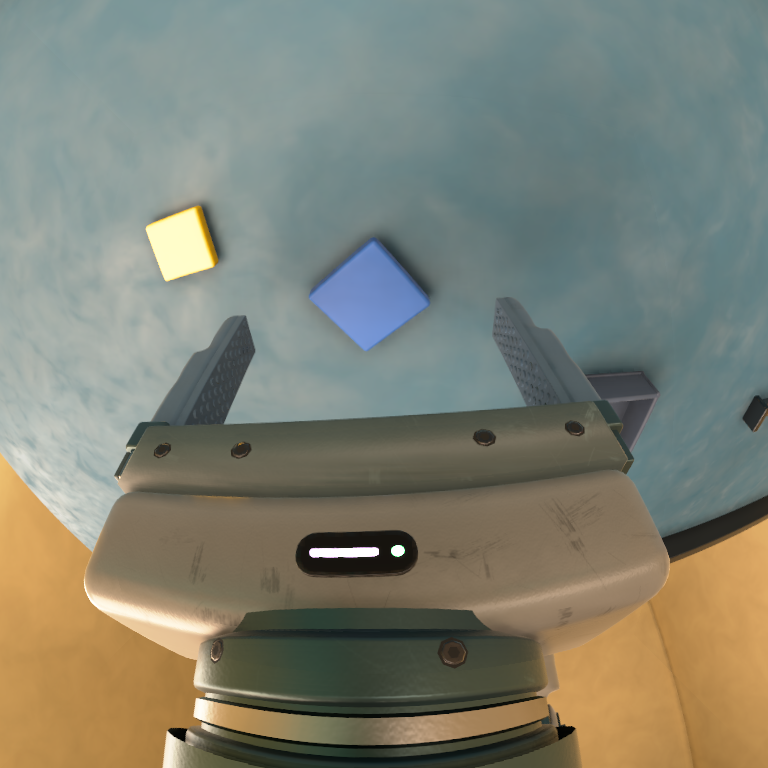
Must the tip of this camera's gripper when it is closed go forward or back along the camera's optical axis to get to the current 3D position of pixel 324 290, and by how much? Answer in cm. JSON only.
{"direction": "forward", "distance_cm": 2.0}

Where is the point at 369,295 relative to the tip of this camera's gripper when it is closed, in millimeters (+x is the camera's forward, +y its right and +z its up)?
(22, -1, 18)

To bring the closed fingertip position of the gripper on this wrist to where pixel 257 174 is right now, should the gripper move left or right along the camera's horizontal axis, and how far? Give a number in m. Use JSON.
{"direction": "left", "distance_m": 0.055}

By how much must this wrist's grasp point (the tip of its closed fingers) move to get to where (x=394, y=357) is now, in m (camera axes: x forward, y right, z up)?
(0.058, 0.012, -0.011)

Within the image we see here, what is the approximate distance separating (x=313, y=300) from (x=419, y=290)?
0.055 metres

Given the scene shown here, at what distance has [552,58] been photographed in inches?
4.50

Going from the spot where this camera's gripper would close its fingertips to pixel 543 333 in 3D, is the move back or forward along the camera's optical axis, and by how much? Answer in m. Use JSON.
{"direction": "back", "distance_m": 0.035}

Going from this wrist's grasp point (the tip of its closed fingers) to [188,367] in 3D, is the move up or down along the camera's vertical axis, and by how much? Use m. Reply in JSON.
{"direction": "down", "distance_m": 0.021}

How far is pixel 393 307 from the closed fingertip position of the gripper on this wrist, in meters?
0.031

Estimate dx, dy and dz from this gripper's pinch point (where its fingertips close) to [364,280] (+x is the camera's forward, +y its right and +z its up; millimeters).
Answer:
(17, -4, 24)

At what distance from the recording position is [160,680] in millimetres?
2043

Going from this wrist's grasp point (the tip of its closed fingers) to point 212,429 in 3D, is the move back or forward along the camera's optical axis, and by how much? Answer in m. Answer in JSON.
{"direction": "back", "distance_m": 0.083}

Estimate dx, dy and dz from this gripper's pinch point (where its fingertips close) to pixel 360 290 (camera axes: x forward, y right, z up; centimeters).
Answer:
(2.0, -0.6, 2.0)

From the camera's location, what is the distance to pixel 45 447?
0.890 feet

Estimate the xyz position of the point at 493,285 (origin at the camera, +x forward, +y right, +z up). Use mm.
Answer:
(192, 60, 54)

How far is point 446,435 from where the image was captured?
7.3 centimetres

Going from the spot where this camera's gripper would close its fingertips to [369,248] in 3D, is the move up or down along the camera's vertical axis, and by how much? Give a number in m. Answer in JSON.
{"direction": "up", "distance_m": 0.038}

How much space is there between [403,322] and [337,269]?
0.147 feet

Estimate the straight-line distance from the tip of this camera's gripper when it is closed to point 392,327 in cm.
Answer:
3.6

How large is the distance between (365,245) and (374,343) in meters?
0.055
